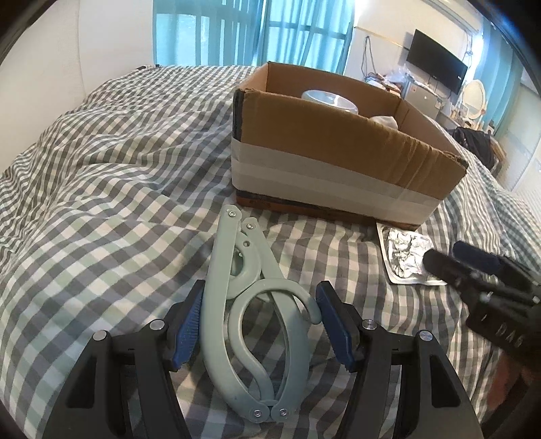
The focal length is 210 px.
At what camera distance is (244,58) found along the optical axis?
52.63 inches

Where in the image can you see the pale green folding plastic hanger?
(250,324)

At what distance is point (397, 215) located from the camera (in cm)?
17.0

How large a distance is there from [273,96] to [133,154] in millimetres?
194

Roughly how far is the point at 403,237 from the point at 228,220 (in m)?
0.170

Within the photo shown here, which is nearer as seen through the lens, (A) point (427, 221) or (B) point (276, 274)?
(B) point (276, 274)

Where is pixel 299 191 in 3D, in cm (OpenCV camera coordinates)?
(3.0, -3.2, 16.5)

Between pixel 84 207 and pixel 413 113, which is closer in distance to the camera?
pixel 84 207

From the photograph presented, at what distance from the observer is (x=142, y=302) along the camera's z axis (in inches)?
3.71

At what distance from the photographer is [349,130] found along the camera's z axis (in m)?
0.116

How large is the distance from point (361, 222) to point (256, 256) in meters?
0.121

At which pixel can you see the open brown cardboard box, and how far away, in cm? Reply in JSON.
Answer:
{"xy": [338, 149], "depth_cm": 12.8}

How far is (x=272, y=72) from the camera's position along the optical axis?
0.221m

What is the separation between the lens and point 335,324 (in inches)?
3.24

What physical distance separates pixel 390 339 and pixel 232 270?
0.089 m

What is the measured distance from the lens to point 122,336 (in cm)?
6.5

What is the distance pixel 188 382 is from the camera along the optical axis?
0.276 feet

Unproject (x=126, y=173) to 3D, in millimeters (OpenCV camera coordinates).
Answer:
(-142, -60, 178)
